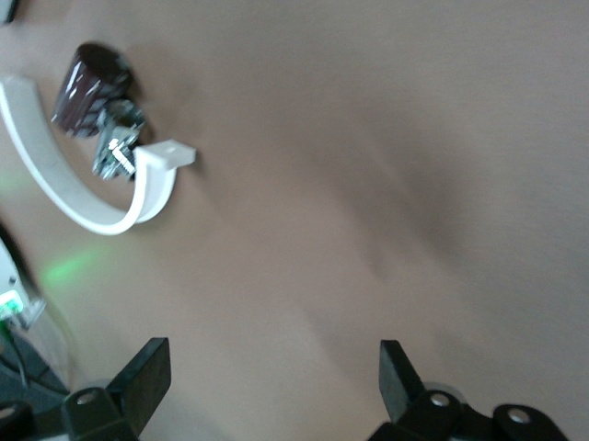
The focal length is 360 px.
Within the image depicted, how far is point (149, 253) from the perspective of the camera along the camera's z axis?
289mm

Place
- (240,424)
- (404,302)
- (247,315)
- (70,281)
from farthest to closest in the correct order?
(70,281)
(240,424)
(247,315)
(404,302)

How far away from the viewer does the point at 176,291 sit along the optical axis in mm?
294

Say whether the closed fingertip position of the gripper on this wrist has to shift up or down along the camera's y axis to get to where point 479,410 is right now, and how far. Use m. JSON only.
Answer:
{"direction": "down", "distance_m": 0.038}

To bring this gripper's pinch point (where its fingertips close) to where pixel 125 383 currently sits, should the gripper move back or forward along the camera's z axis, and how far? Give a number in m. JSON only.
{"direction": "back", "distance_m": 0.049}

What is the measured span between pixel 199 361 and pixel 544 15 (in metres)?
0.332

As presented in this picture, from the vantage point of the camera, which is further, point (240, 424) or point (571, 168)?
point (240, 424)

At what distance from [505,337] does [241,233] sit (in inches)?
6.02

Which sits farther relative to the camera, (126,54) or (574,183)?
(126,54)

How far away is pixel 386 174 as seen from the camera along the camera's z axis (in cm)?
16.2

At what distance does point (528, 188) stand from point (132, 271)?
0.994 ft

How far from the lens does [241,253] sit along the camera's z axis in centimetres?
23.3

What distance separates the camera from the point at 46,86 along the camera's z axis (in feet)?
0.876

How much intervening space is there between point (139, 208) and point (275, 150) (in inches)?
4.00

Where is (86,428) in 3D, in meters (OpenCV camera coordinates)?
(-0.055, 0.054, 0.093)

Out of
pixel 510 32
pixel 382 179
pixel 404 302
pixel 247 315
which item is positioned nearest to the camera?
pixel 510 32

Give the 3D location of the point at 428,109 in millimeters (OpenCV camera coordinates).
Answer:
(52, -46, 142)

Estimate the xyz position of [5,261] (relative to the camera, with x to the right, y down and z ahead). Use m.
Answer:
(-0.358, 0.045, 0.433)

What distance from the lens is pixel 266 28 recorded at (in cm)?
16.2

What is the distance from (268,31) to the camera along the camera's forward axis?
0.531 ft

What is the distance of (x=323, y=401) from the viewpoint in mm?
257

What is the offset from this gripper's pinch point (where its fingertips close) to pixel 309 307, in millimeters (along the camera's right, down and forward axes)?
(18, -11, 58)

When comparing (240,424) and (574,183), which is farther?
(240,424)

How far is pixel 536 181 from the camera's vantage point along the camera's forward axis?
0.133m

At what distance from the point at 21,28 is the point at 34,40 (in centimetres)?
1.4

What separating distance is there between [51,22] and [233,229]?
0.183 m

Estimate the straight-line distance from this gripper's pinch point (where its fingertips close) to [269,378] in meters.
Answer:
0.130
